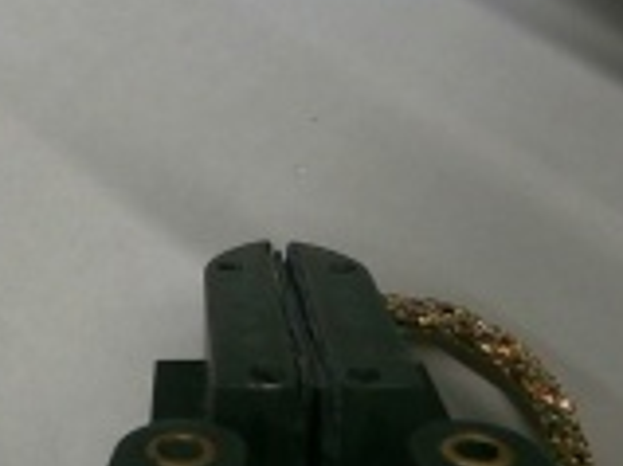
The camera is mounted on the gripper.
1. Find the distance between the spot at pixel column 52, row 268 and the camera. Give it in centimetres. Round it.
About 13 cm from the camera.
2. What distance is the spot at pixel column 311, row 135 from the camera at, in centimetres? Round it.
14 cm, roughly.
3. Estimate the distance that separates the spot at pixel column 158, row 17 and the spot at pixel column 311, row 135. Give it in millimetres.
Roughly 37 mm.
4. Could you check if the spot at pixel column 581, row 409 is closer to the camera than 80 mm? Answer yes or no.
No.
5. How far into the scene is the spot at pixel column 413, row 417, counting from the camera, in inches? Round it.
3 in from the camera.
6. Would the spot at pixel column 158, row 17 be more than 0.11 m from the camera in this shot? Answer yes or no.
Yes.
